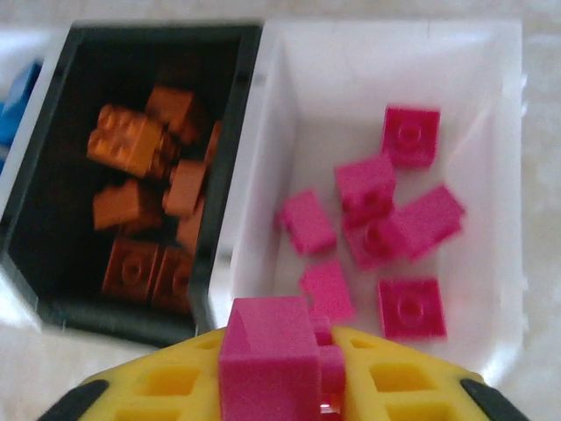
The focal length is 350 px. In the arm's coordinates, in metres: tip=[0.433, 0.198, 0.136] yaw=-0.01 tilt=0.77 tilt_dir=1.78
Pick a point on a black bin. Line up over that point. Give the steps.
Black bin: at (106, 314)
Going straight down, the gripper lands at: (282, 344)
Offset right in the image ≈ -0.117 m
Offset up in the image ≈ 0.010 m
Image right, in the arm's axes = (cos(yaw), sin(yaw)) = (cos(-0.01), sin(-0.01)) = (1.000, -0.010)
Image up, in the arm's axes = (-sin(yaw), cos(yaw)) = (0.010, 1.000)
Move = offset right * image right + offset up * image up = -0.117 * (1.000, -0.010) + 0.010 * (0.010, 1.000) = (-0.117, 0.011) m
New position = tip + move = (0.433, 0.198) + (-0.117, 0.011) = (0.316, 0.209) m
Length of the move = sqrt((-0.117)^2 + 0.011^2) = 0.118 m
Lined up to begin with (within 0.02 m)? 0.118 >= 0.02, so no
